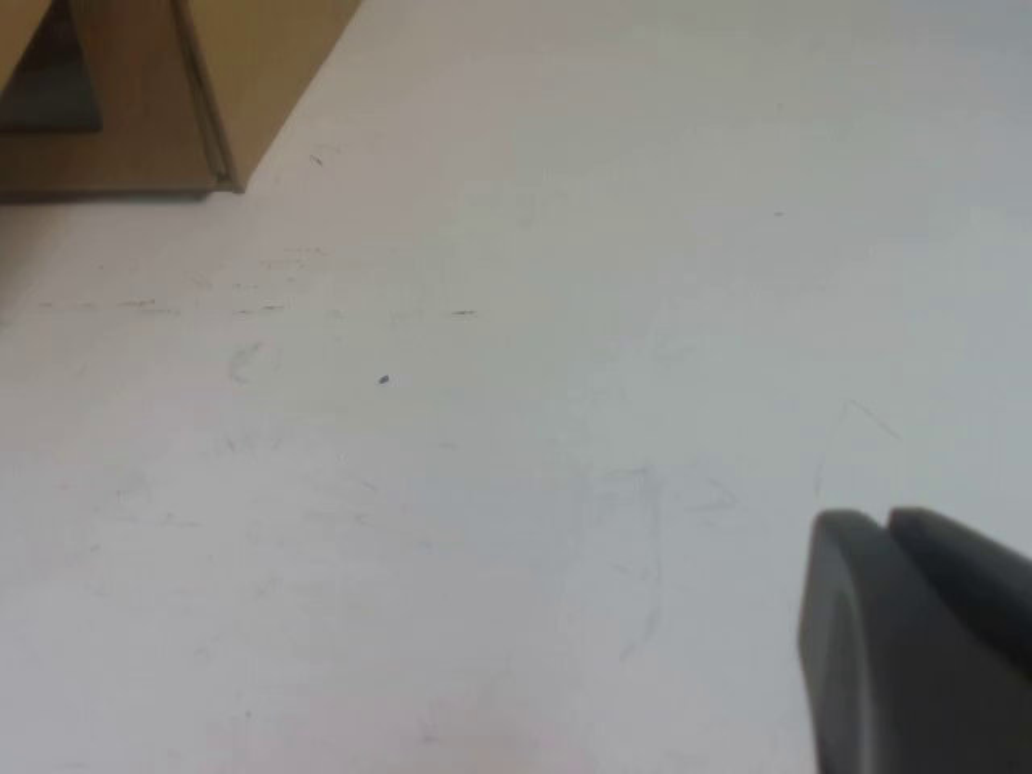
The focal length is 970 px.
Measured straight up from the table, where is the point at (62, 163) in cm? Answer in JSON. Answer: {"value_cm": 2.2}
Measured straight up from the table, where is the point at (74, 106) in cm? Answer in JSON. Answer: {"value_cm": 4.9}
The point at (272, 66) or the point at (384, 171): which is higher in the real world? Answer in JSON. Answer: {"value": "point at (272, 66)"}
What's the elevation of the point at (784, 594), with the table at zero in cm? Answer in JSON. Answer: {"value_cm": 0.0}
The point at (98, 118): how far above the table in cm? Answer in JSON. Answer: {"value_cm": 4.3}
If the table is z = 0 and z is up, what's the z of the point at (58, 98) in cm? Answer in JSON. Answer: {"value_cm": 5.3}
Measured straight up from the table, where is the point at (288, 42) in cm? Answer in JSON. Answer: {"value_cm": 3.4}
